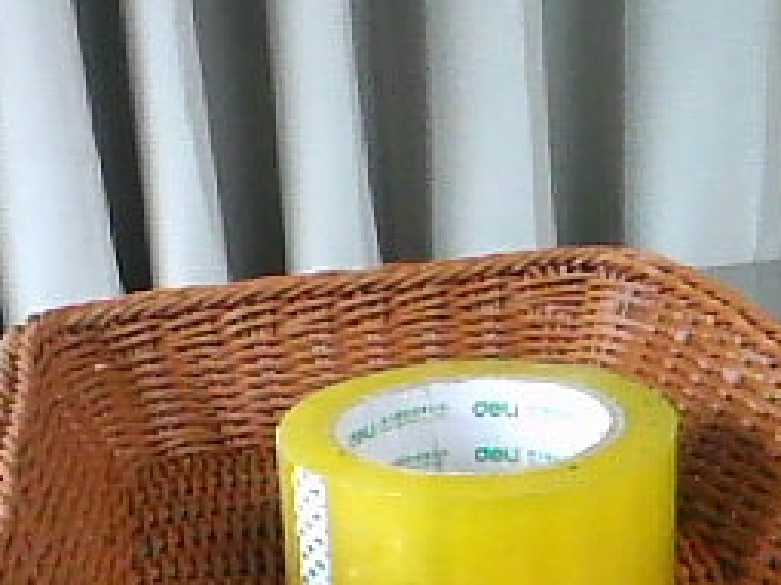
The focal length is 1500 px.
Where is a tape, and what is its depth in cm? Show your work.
Pixel: (476, 503)
Opposite edges: (283, 516), (672, 516)
Size in the image = 672 − 283 = 389 px
Actual size ≈ 10.1 cm
Distance from the camera = focal length × actual size ÷ size in the image = 1500 × 10.1 ÷ 389 = 38.9 cm
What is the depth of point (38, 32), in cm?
70.9
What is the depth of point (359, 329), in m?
0.548
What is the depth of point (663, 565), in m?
0.396
